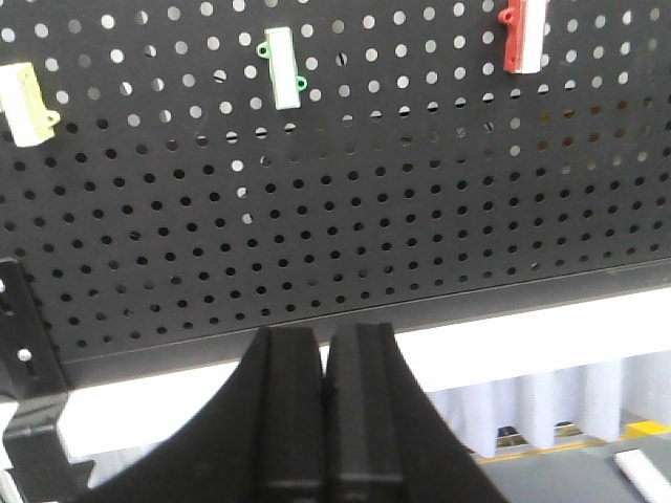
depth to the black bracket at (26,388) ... 310 mm.
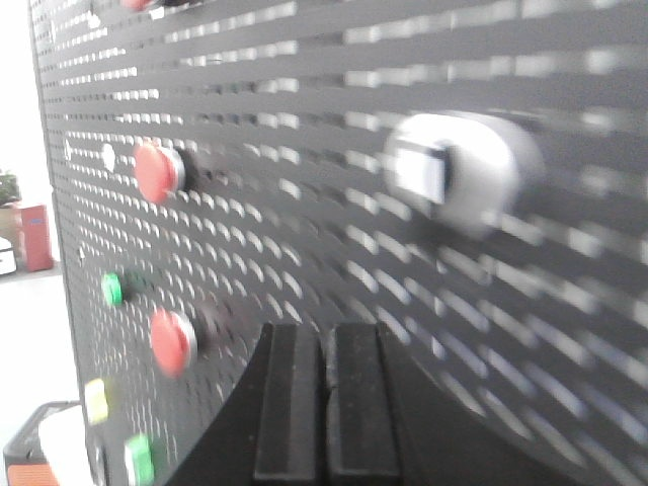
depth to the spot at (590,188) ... 138 mm.
